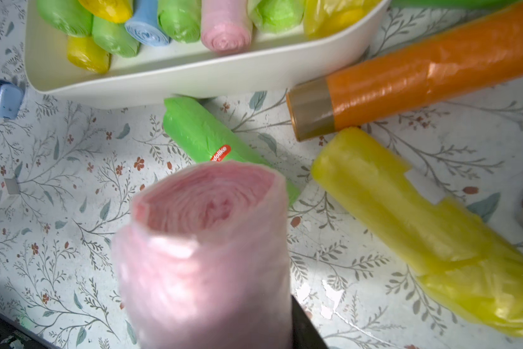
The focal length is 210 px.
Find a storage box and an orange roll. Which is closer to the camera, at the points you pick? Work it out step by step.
Storage box: pixel (175, 78), depth ≈ 17.9 cm
Orange roll: pixel (421, 78), depth ≈ 13.7 cm
Comparison: 13.7 < 17.9
Answer: orange roll
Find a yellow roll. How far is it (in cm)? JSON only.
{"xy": [421, 229], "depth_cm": 13.3}
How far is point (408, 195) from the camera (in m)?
0.14
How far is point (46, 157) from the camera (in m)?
0.35
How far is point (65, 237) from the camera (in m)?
0.33
